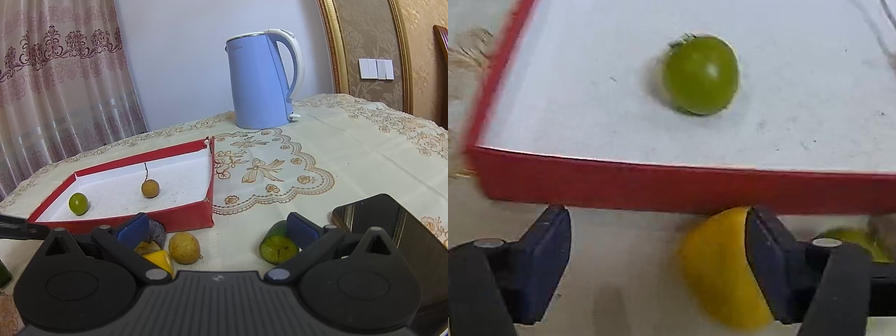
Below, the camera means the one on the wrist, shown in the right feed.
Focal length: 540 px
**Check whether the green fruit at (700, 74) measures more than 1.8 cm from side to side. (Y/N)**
Y

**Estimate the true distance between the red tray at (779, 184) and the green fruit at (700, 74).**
6.5 cm

